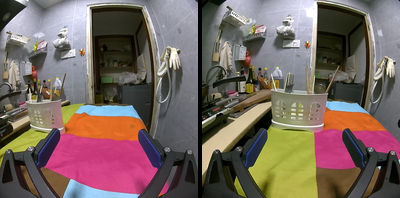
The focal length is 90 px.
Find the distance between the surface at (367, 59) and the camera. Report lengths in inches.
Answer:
34
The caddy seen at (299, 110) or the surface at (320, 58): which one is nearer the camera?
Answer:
caddy seen at (299, 110)
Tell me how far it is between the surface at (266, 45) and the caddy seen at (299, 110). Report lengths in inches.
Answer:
36
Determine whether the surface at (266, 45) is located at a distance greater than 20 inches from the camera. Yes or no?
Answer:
Yes
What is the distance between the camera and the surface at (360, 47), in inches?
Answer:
49
